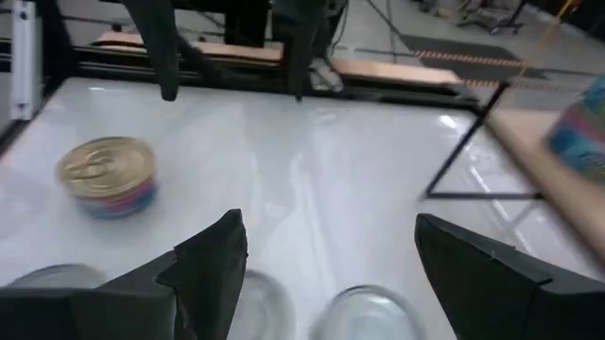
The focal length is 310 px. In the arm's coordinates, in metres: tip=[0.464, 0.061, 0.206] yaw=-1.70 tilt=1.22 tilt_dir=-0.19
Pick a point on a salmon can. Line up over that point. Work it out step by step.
Salmon can: at (106, 170)
Where the gripper would land: below the image
Gap right in the image ≈ -0.196 m
Gap up in the image ≈ 0.167 m
Image right, in the arm's axes = (cos(yaw), sin(yaw)) = (cos(-1.70), sin(-1.70)) = (-0.129, -0.992)
Image up, in the arm's axes = (-sin(yaw), cos(yaw)) = (0.992, -0.129)
Move = gap right × image right + gap up × image up = -0.196 × (-0.129, -0.992) + 0.167 × (0.992, -0.129) = (0.191, 0.173) m
Target = tip + move = (0.464, 0.061) + (0.191, 0.173) = (0.655, 0.234) m
Length of the move = √(0.191² + 0.173²) = 0.258 m
Lined up to begin with (within 0.02 m)? 0.258 ≥ 0.02, so no
